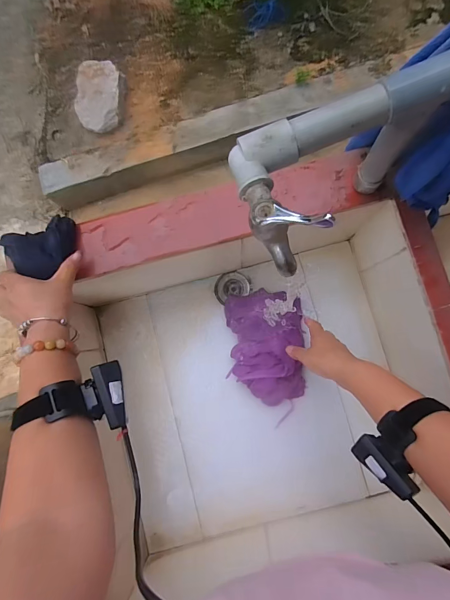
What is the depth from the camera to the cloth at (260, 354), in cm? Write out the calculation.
Edge pixels: (264, 289), (264, 404)
Actual size across the line of sight: about 20.2 cm
Size in the image = 404 - 289 = 115 px
Focal length: about 340 px
Distance = focal length * actual size / size in the image = 340 * 20.2 / 115 = 59.7 cm
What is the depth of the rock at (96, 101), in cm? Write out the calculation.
Edge pixels: (97, 60), (96, 132)
Actual size across the line of sight: about 28.5 cm
Size in the image = sqrt((97 - 96)^2 + (132 - 60)^2) = 72 px
Distance = focal length * actual size / size in the image = 340 * 28.5 / 72 = 134.6 cm
